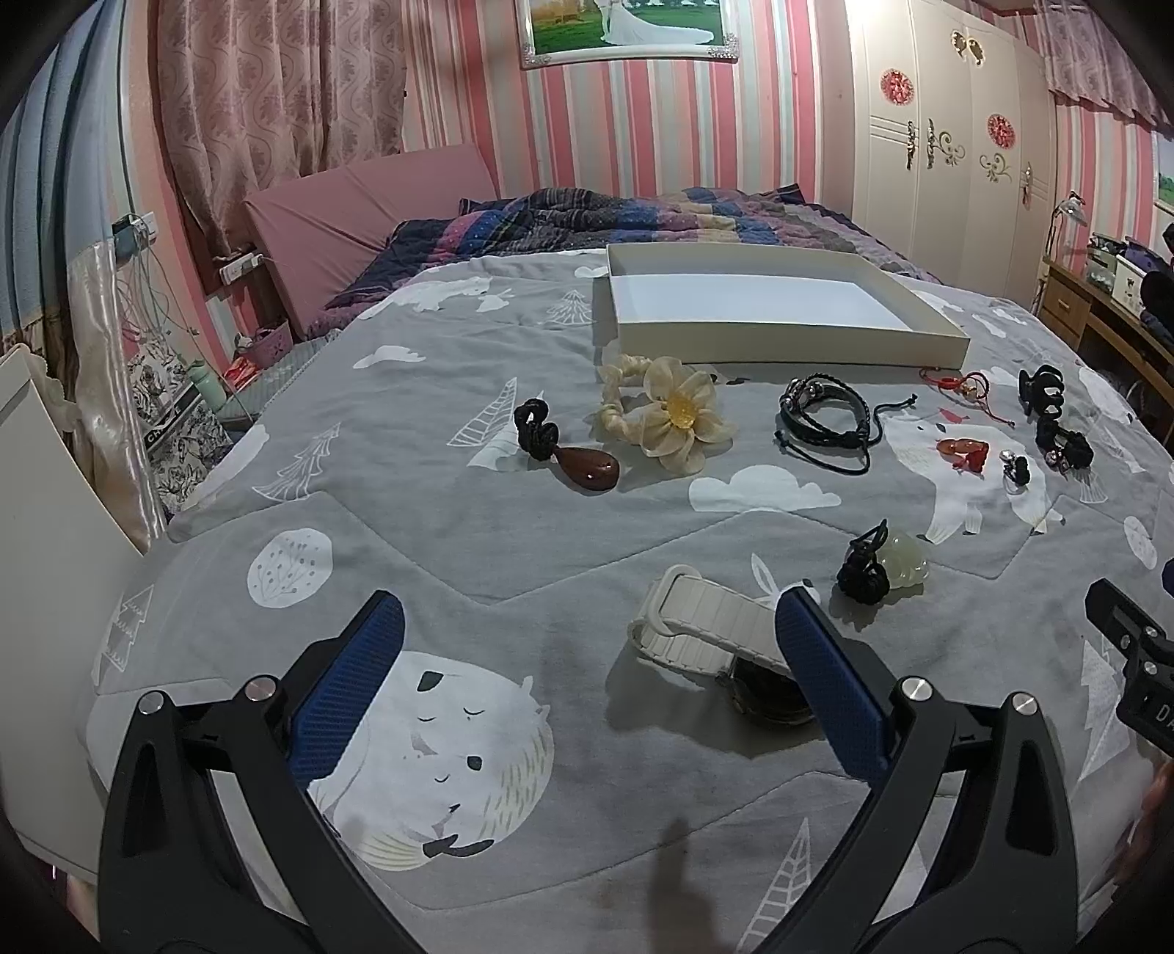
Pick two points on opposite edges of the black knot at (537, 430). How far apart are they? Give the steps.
Real size ≈ 3.6 cm
Edges: (532, 398), (542, 460)
Size in pixels = √((542 − 532)² + (460 − 398)²) = 63 px
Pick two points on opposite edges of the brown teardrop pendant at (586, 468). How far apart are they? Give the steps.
Real size ≈ 3.2 cm
Edges: (560, 465), (619, 473)
Size in pixels = √((619 − 560)² + (473 − 465)²) = 60 px
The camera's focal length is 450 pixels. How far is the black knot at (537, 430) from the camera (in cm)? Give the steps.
Distance = focal length × real size ÷ size in pixels = 450 × 3.6 ÷ 63 = 25.7 cm
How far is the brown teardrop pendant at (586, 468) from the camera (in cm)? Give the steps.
Distance = focal length × real size ÷ size in pixels = 450 × 3.2 ÷ 60 = 24.0 cm
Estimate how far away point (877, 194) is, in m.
1.737
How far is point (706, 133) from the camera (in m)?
2.201
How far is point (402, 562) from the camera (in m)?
0.206
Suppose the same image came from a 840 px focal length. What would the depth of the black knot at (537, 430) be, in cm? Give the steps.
Distance = focal length × real size ÷ size in pixels = 840 × 3.6 ÷ 63 = 48.0 cm
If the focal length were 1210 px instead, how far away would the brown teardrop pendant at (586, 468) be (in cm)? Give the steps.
Distance = focal length × real size ÷ size in pixels = 1210 × 3.2 ÷ 60 = 64.5 cm
